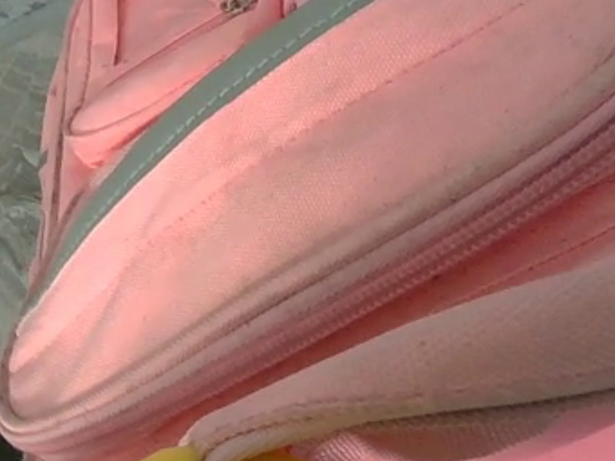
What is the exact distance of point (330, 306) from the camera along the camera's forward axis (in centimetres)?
12.7

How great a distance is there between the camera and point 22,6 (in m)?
0.558

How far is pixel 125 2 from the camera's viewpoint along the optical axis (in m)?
0.373

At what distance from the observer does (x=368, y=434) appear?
8.5 centimetres

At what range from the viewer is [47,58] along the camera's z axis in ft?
1.740
